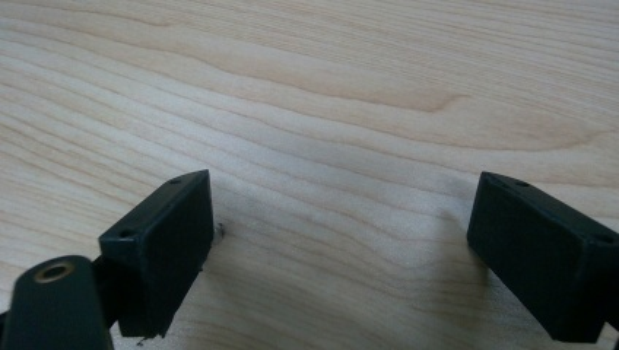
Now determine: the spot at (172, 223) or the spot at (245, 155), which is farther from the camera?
The spot at (245, 155)
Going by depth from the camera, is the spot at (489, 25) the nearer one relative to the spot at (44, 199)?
No
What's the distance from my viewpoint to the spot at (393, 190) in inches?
Approx. 4.3 inches
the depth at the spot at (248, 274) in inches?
Approx. 3.8 inches
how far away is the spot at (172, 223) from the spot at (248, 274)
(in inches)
Approx. 1.4 inches
